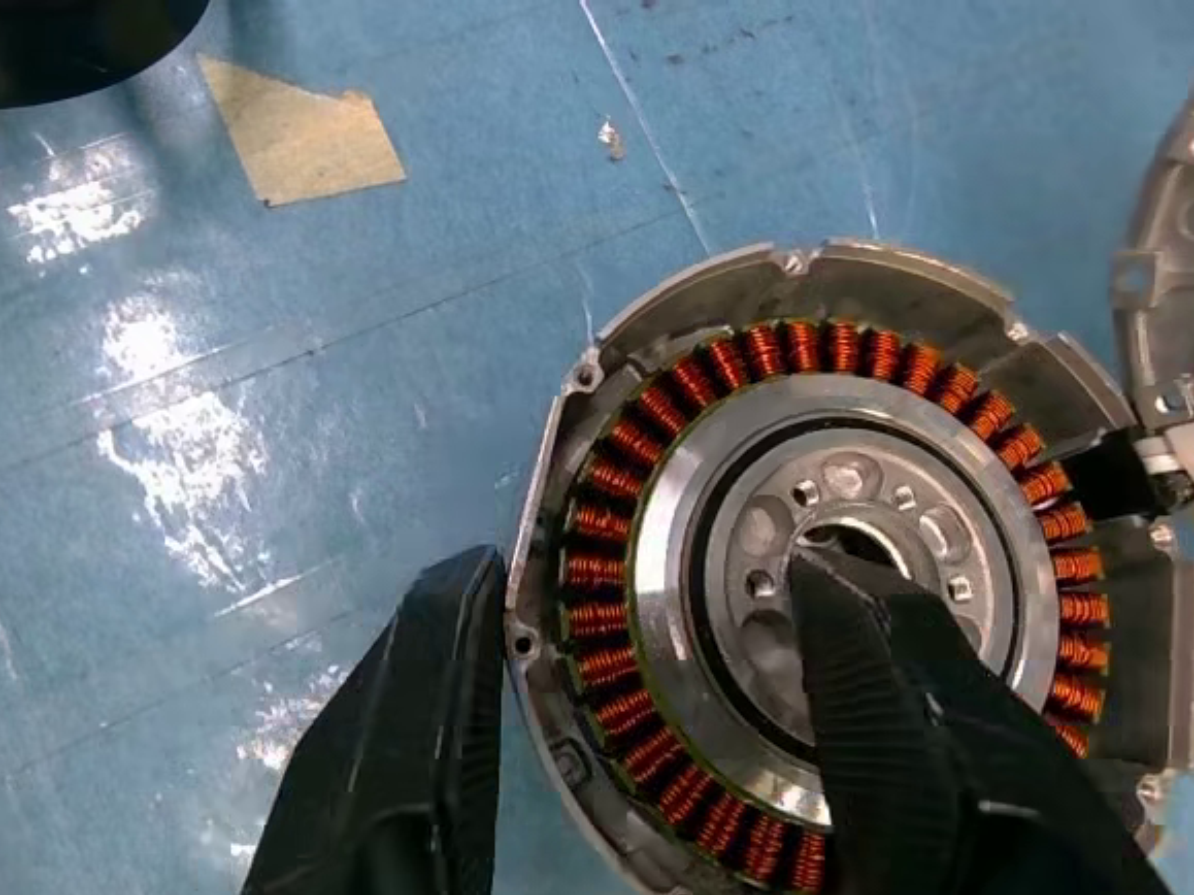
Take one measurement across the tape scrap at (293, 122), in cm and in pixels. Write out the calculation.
Actual span ≈ 2.4 cm
Edge pixels: (233, 148), (362, 93)
Span in the image = √((362 − 233)² + (148 − 93)²) = 140 px
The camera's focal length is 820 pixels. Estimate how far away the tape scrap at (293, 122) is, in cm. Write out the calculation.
Depth = focal length × actual span / span in the image = 820 × 2.4 / 140 = 14.1 cm
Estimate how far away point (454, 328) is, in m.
0.134
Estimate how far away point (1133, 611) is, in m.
0.105
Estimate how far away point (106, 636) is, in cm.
11.7
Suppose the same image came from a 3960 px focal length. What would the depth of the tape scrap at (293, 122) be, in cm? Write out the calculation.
Depth = focal length × actual span / span in the image = 3960 × 2.4 / 140 = 67.9 cm
